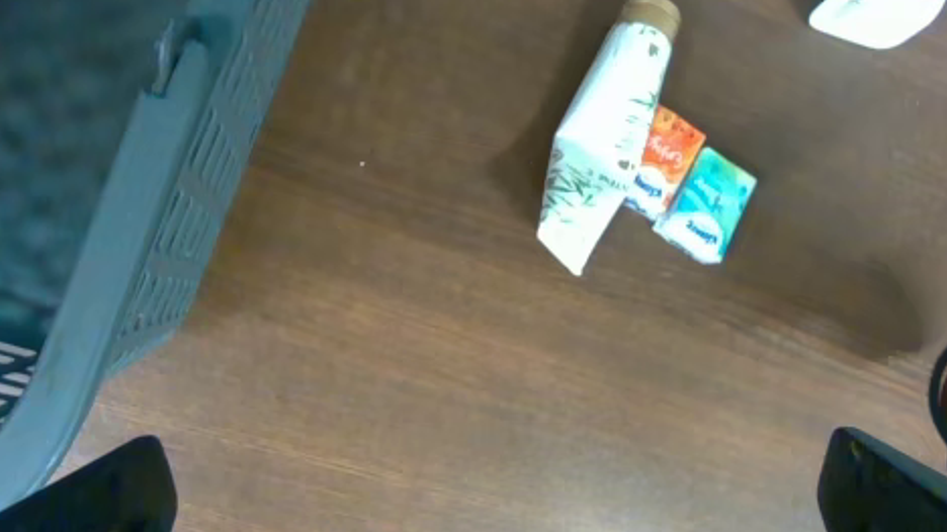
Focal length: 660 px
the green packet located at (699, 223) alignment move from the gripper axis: Right 14.5 cm / down 13.3 cm.
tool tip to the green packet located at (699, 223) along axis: 37.3 cm.
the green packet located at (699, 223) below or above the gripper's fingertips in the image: Above.
